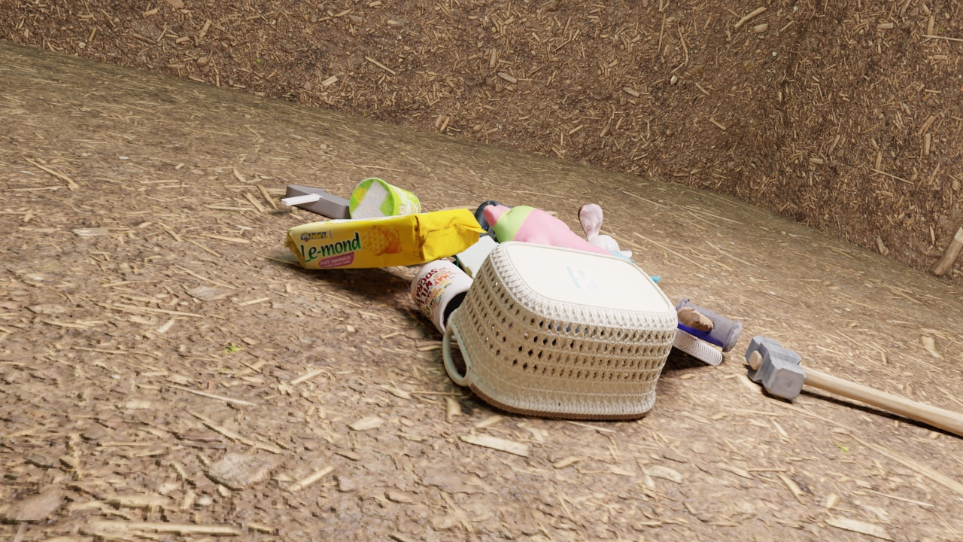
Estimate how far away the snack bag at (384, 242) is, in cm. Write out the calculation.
Edges: (287, 246), (482, 229)
Actual span ≈ 27.4 cm
Span in the image = sqrt((482 - 287)^2 + (246 - 229)^2) = 196 px
Focal length ≈ 690 px
Depth = focal length * actual span / span in the image = 690 * 27.4 / 196 = 96.5 cm
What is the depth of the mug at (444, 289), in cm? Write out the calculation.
Edges: (454, 264), (424, 315)
Actual span ≈ 7.6 cm
Span in the image = sqrt((454 - 424)^2 + (315 - 264)^2) = 59 px
Depth = focal length * actual span / span in the image = 690 * 7.6 / 59 = 88.9 cm
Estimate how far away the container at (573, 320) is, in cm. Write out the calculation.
Edges: (445, 330), (676, 330)
Actual span ≈ 25.9 cm
Span in the image = 676 - 445 = 231 px
Depth = focal length * actual span / span in the image = 690 * 25.9 / 231 = 77.4 cm
